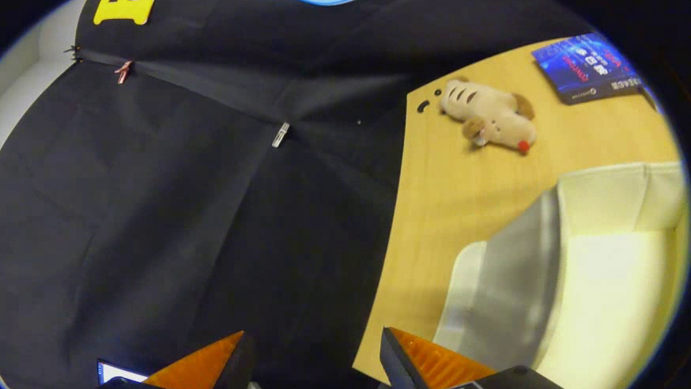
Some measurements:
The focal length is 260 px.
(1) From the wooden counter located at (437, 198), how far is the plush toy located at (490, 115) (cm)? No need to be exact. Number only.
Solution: 22
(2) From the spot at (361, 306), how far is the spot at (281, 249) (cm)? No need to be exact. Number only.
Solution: 40
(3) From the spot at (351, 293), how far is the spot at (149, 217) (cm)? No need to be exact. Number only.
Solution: 75
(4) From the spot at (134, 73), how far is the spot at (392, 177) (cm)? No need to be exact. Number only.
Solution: 115
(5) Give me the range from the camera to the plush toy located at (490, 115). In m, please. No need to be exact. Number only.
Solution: 0.38
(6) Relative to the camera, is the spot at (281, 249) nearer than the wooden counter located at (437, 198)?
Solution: nope
